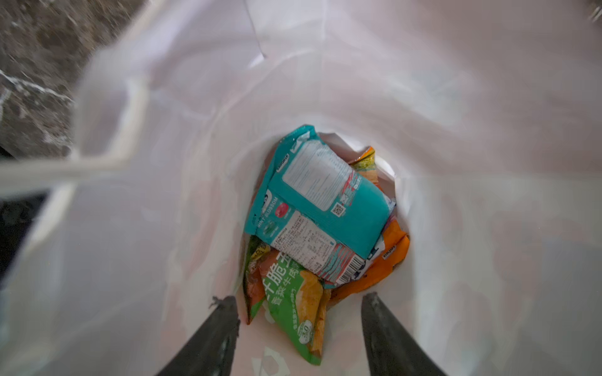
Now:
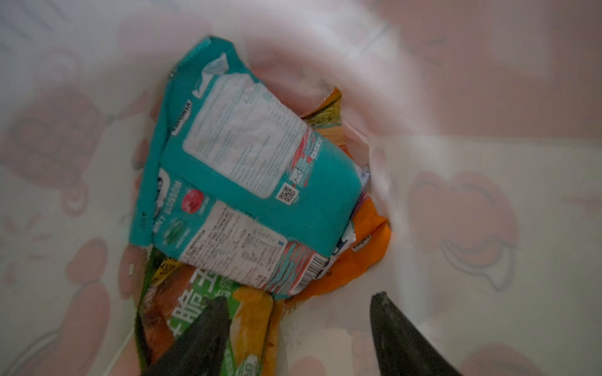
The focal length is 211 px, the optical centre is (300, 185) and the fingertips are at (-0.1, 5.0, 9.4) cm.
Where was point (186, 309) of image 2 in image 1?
[274, 274]
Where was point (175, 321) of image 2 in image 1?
[267, 280]
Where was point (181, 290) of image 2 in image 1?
[271, 262]
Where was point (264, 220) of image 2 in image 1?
[322, 226]
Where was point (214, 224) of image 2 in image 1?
[292, 225]
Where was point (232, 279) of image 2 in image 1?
[300, 262]
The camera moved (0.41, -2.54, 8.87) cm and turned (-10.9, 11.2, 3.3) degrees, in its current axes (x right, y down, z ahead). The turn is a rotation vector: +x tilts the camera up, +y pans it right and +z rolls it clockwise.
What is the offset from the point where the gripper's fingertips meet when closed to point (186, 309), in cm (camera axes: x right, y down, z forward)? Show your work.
Same point in image 1: (274, 274)
Lens distortion: small
Without the rotation = (274, 274) rotated by (10.9, -11.2, -3.3) degrees = (237, 235)
Shift in y = 235 - 309 = -74 px
Pixels from centre = 235 - 185 = 50 px
Depth = (focal length * move down - pixels from centre * move ahead) / shift = (211 * (-2.54) - 50 * 8.87) / (-74) = (-535.94 - 443.5) / (-74) = -979.44 / (-74) = 13.2 cm
Right of the camera: about -7.2 cm
Down from the camera: about 7.3 cm
From the fingertips = (right, down, depth) - fingertips = (-7.2, 7.3, 13.2) - (-0.1, 5.0, 9.4) = (-7.1, 2.3, 3.8) cm
Between the fingers? no
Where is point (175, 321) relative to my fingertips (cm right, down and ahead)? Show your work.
Same point in image 1: (267, 280)
Lens distortion: small
Without the rotation = (267, 280) rotated by (10.9, -11.2, -3.3) degrees = (231, 241)
Shift in y = 241 - 321 = -80 px
Pixels from centre = 241 - 185 = 56 px
Depth = (focal length * move down - pixels from centre * move ahead) / shift = (211 * (-2.54) - 56 * 8.87) / (-80) = (-535.94 - 496.72) / (-80) = -1032.66 / (-80) = 12.9 cm
Right of the camera: about -7.7 cm
Down from the camera: about 7.8 cm
From the fingertips = (right, down, depth) - fingertips = (-7.7, 7.8, 12.9) - (-0.1, 5.0, 9.4) = (-7.6, 2.8, 3.5) cm
Between the fingers? no
